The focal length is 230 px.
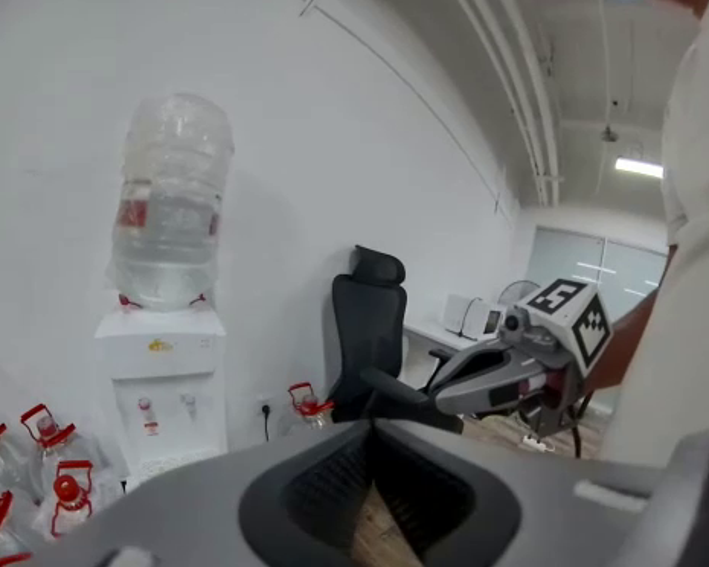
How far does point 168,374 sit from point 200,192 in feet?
1.382

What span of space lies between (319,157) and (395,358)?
104.7 centimetres

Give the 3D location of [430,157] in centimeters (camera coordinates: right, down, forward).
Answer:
(49.4, -84.4, 140.9)

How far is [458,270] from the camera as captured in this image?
6.200 feet

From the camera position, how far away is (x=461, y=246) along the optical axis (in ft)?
6.134

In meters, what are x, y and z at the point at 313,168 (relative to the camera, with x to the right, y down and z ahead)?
(-0.168, -0.475, 0.905)

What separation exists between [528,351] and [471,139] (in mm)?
2250

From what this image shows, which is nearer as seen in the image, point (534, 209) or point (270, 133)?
point (270, 133)

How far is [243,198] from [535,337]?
2.861ft

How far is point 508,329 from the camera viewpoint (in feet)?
0.736

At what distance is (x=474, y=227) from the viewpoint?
201.2cm

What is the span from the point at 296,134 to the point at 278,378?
1027 millimetres

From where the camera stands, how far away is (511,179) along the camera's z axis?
2697 millimetres

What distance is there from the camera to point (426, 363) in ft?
5.698

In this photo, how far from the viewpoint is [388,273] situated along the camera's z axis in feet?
3.878

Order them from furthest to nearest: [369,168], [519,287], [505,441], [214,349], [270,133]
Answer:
[519,287] > [505,441] > [369,168] > [270,133] > [214,349]

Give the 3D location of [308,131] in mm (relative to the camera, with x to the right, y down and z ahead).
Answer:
(-186, -620, 859)

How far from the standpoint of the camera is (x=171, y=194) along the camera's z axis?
1.347 feet

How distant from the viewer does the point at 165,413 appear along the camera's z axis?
0.435 metres

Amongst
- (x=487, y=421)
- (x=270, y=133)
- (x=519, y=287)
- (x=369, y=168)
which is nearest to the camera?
(x=270, y=133)

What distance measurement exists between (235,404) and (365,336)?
653 mm

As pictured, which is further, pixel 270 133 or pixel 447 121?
pixel 447 121

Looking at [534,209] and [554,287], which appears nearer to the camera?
[554,287]
